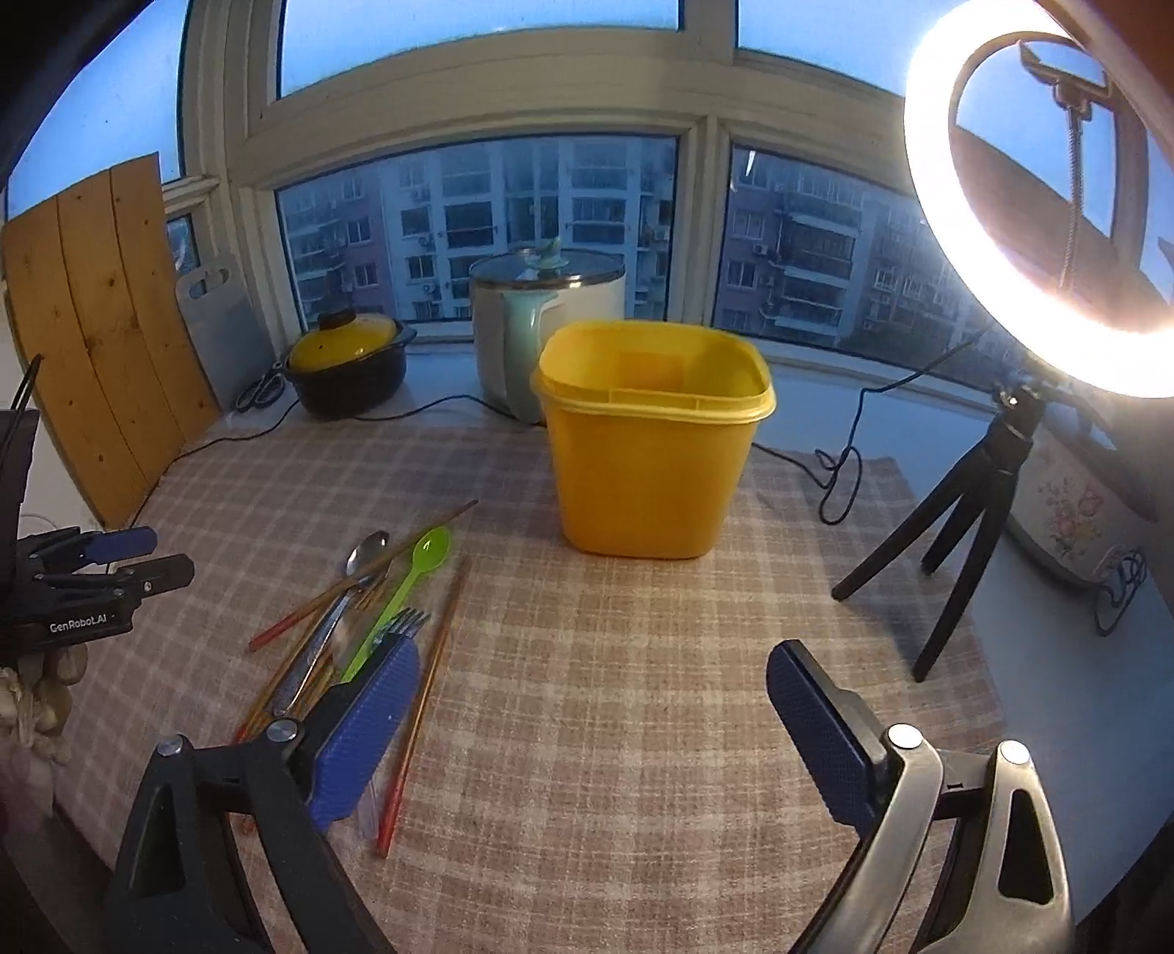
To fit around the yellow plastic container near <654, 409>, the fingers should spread 4.6 inches.
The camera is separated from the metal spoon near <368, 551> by 12.5 inches.
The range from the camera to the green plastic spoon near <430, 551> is 12.8 inches.
